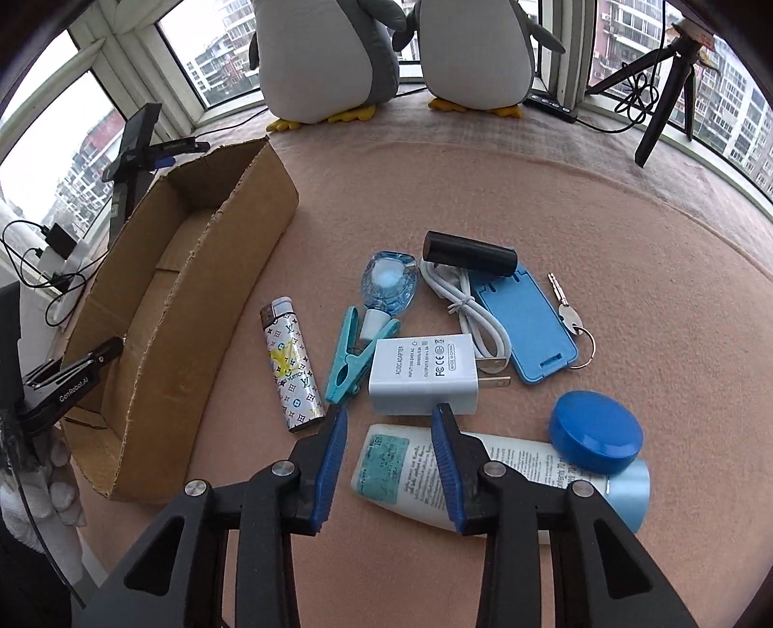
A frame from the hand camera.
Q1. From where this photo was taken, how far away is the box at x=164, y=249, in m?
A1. 0.242

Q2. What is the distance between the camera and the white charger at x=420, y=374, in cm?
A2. 13.1

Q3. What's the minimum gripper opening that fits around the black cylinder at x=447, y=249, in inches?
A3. 0.6

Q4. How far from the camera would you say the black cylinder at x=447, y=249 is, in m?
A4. 0.147

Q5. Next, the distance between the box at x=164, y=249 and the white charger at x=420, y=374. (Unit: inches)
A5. 11.6

